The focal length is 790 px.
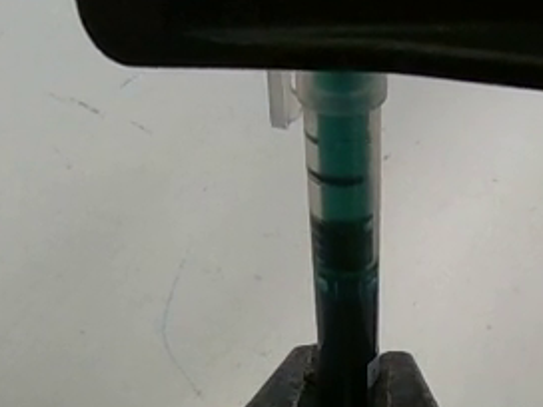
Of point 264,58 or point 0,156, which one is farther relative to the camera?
point 0,156

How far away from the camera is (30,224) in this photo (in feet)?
1.48

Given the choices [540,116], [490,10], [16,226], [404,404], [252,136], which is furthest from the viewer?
[540,116]

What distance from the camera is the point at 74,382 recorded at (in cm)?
39.7

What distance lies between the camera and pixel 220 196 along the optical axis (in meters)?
0.48

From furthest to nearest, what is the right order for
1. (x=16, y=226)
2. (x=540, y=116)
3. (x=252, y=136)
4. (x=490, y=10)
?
(x=540, y=116), (x=252, y=136), (x=16, y=226), (x=490, y=10)

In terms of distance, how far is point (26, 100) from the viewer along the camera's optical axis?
0.51 meters

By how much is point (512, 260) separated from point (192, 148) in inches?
8.23

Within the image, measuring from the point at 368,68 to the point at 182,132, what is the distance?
0.43 m

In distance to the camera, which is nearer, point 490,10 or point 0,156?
point 490,10

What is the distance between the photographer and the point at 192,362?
40.9 cm

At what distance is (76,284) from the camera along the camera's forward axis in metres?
0.43

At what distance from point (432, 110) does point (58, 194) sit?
0.822ft

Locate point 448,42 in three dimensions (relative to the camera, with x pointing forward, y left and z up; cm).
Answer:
(8.0, -1.8, 1.6)

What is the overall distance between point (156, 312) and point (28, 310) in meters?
0.06

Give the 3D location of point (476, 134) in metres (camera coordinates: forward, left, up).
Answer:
(0.534, -0.141, 0.048)

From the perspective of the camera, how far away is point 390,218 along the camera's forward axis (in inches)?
18.96

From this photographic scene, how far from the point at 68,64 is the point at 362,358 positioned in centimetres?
45.1

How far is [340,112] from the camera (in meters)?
0.10

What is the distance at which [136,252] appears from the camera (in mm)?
448

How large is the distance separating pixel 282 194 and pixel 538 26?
407 millimetres

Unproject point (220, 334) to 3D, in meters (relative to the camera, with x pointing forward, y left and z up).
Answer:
(0.421, 0.026, -0.070)

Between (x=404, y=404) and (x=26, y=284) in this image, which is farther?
(x=26, y=284)
